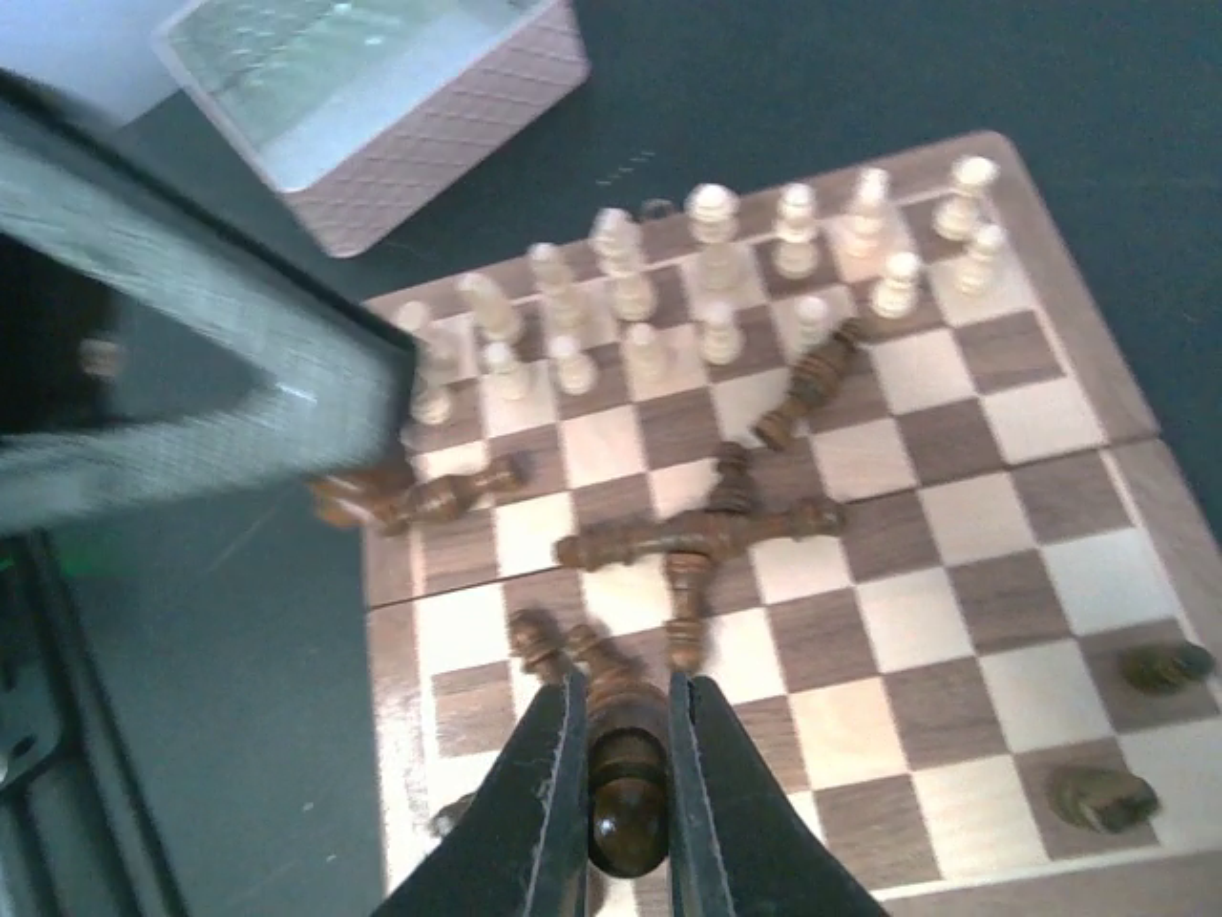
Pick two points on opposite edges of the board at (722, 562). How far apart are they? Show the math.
Real span ≈ 27.1 cm
Endpoints: (372, 633), (1128, 482)
Span in the image = √((1128 - 372)² + (633 - 482)²) = 771 px
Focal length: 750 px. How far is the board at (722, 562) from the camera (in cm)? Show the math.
Depth = focal length · real span / span in the image = 750 · 27.1 / 771 = 26.4 cm
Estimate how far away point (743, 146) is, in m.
0.36
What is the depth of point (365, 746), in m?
0.29
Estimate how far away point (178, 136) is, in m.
0.45
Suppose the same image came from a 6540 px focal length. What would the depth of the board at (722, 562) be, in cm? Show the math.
Depth = focal length · real span / span in the image = 6540 · 27.1 / 771 = 229.9 cm
